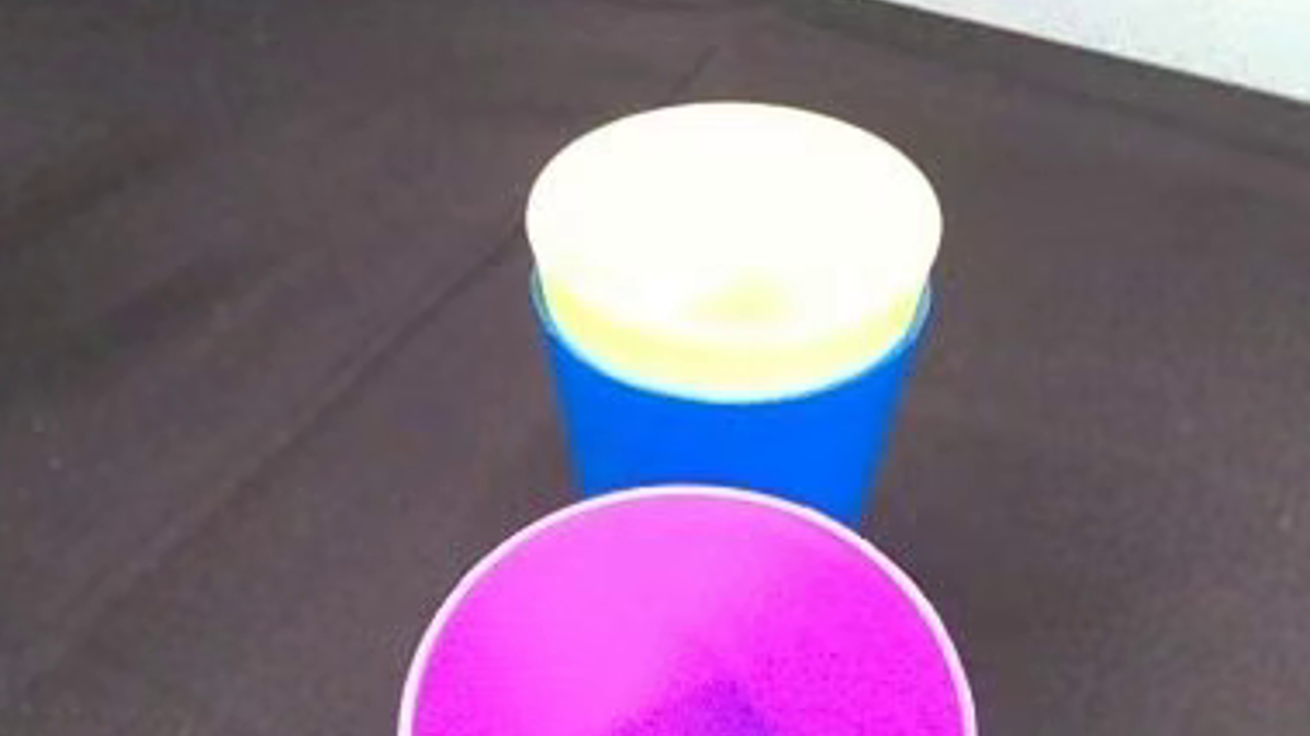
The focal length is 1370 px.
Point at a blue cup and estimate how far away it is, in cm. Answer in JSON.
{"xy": [810, 447], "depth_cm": 20.7}
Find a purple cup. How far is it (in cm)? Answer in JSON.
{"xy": [689, 716], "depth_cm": 17.9}
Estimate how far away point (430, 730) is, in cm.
15.5
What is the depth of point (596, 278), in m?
0.20
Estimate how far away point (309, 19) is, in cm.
46.9
